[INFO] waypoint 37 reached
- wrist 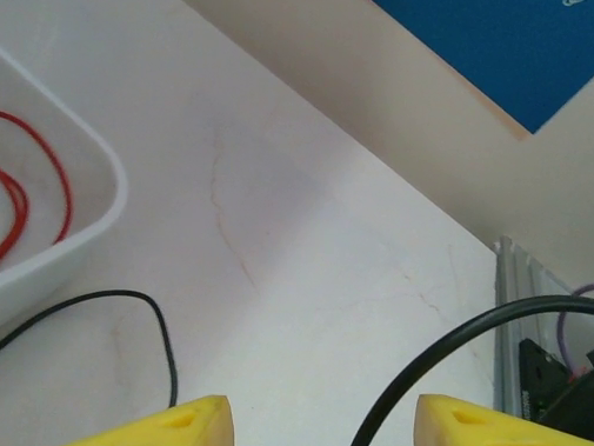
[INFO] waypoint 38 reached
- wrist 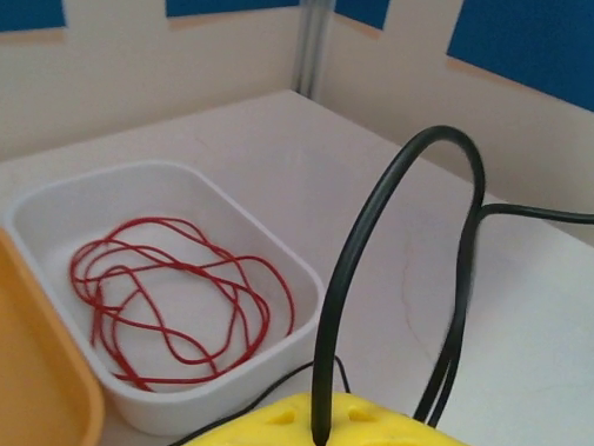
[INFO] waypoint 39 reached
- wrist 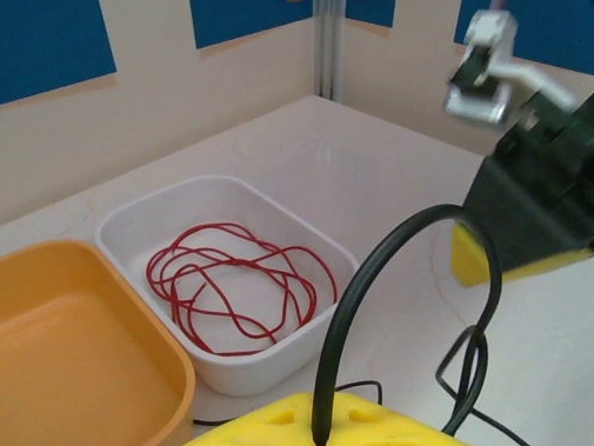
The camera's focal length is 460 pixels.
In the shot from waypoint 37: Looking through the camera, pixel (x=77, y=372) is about 22 centimetres away.
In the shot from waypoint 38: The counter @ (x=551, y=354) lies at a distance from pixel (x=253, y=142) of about 44 centimetres.
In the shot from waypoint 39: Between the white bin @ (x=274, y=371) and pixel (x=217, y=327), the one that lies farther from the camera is pixel (x=217, y=327).
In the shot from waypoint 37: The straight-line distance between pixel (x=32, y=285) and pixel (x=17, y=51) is 25 centimetres.
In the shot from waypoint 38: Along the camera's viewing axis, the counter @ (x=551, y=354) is 40 centimetres out.
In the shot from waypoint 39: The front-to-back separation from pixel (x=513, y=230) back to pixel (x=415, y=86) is 57 centimetres.
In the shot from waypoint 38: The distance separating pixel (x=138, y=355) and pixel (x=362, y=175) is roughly 37 centimetres.
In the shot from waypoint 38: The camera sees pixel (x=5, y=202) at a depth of 46 centimetres.
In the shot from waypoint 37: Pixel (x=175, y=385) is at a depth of 24 centimetres.
